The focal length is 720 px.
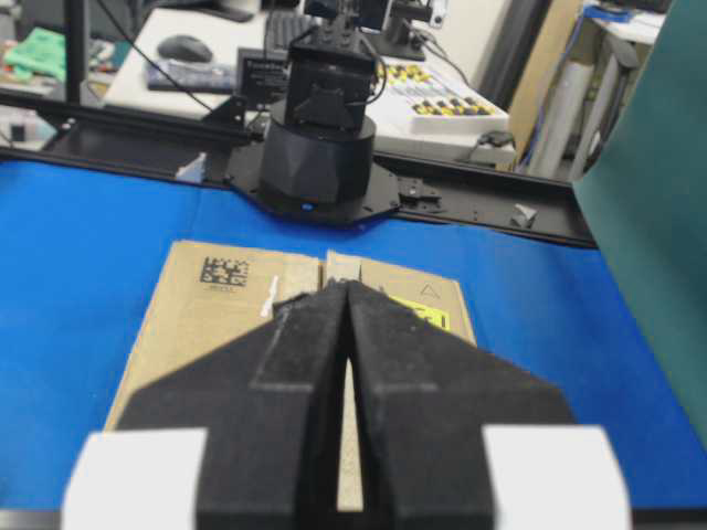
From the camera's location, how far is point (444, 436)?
85 millimetres

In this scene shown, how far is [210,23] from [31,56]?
170.4 cm

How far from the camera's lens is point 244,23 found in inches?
60.83

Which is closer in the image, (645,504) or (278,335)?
(278,335)

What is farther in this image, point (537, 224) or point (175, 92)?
point (175, 92)

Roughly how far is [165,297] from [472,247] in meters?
0.446

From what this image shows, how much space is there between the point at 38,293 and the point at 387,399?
577 millimetres

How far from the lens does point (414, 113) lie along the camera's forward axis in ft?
3.823

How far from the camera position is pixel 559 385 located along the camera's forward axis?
2.044ft

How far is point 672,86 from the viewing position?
0.740 m

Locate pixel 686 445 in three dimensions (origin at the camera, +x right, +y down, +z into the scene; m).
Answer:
(0.275, 0.140, 0.585)

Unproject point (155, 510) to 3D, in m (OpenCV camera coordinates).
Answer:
(-0.021, 0.026, 0.078)

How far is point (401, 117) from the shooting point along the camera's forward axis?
1150mm

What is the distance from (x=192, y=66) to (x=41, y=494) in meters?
0.911

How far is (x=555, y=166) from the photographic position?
8.823ft

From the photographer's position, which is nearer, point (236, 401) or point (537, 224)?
point (236, 401)

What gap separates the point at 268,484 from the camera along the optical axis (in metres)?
0.076

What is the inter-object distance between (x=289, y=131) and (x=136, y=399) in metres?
0.687

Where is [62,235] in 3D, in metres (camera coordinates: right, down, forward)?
(-0.274, -0.036, 0.682)

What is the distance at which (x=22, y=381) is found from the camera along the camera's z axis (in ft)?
1.671

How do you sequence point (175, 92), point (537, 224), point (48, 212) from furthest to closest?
point (175, 92), point (537, 224), point (48, 212)

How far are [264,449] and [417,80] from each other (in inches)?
51.95

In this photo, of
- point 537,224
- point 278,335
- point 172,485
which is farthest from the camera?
point 537,224
